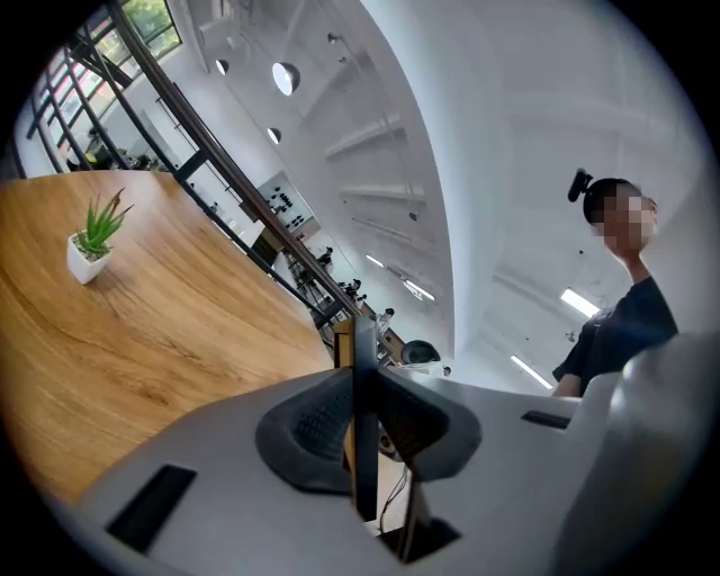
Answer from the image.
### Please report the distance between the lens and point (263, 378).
1.0ft

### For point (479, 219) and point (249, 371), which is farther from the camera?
point (479, 219)

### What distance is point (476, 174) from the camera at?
4.4ft

